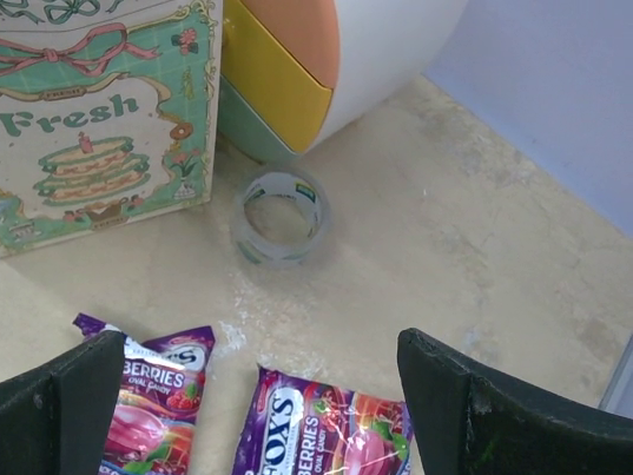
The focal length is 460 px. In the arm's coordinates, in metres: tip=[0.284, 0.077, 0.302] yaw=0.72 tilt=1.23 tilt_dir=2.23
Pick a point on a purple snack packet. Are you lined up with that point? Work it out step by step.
Purple snack packet: pixel (322, 459)
Going straight down, the gripper lands at: (211, 408)
Offset right in the picture ≈ 0.091 m
Offset up in the picture ≈ -0.044 m
Picture right, in the arm's axes = (cos(yaw), sin(yaw)) = (cos(0.72), sin(0.72)) = (0.752, 0.659)
Picture up, in the arm's axes = (-sin(yaw), cos(yaw)) = (-0.659, 0.752)
Move = offset right × picture right + offset up × picture up = 0.091 × (0.752, 0.659) + (-0.044) × (-0.659, 0.752) = (0.097, 0.027) m
Goal = tip + move = (0.284, 0.077) + (0.097, 0.027) = (0.381, 0.104) m
Length of the move = √(0.097² + 0.027²) = 0.101 m
Lined up (within 0.02 m)? 0.101 ≥ 0.02, so no
